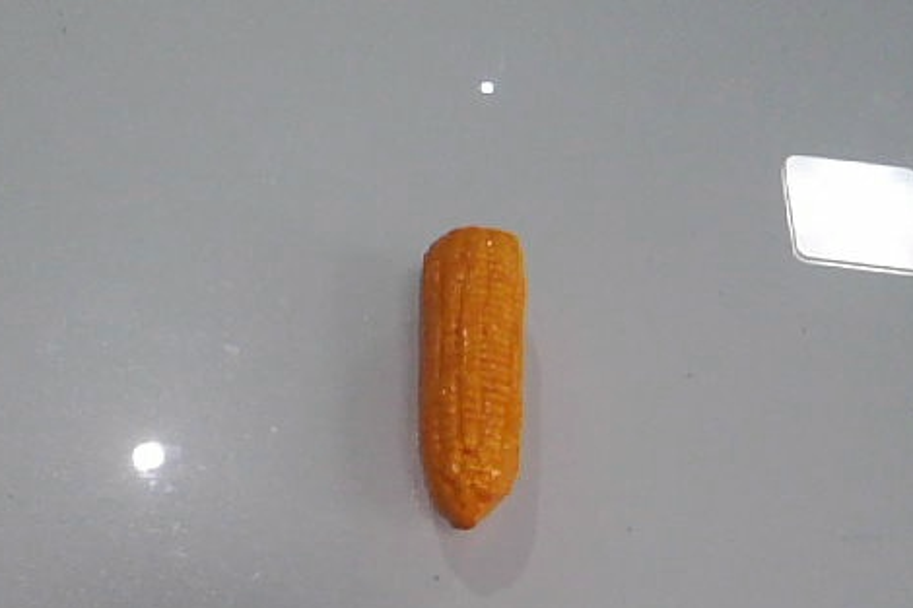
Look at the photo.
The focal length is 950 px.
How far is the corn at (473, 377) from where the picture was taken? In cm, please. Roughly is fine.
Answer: 36 cm
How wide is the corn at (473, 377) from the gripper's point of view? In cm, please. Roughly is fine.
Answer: 4 cm
